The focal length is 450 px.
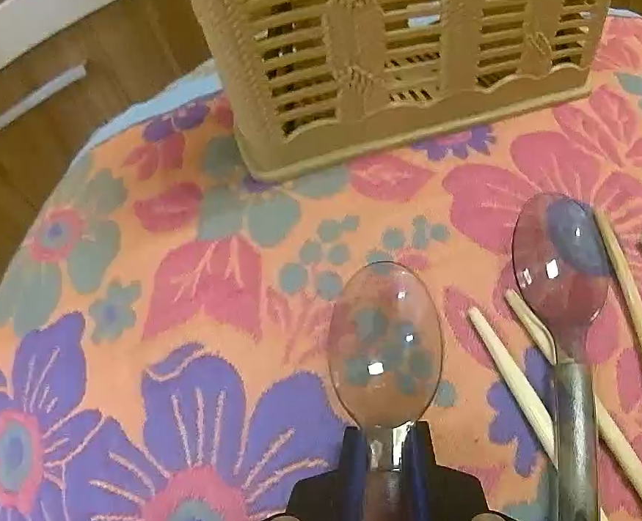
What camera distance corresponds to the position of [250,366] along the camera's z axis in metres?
0.147

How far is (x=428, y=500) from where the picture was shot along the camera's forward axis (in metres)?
0.078

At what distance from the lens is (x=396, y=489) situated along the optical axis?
0.111 meters

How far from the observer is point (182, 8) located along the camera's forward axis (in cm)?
31.5

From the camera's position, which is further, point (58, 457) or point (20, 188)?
point (20, 188)

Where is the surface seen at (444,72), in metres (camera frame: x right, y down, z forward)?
(0.048, -0.080, 0.173)

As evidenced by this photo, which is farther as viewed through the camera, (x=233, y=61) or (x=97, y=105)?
(x=97, y=105)

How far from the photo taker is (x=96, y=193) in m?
0.221

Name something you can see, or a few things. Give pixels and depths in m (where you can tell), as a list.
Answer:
- floral tablecloth [243,255]: 0.174 m
- clear plastic spoon [387,346]

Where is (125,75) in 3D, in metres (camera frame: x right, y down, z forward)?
(-0.174, -0.165, 0.347)

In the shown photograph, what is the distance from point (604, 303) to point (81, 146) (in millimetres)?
435

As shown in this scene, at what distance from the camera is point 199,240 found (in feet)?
0.604

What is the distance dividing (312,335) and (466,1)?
5.42 inches

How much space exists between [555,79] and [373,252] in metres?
0.135

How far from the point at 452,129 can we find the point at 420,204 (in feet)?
0.158

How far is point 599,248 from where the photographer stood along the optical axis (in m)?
0.145

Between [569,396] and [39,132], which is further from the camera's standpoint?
[39,132]

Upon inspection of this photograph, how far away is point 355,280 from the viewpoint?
0.510ft
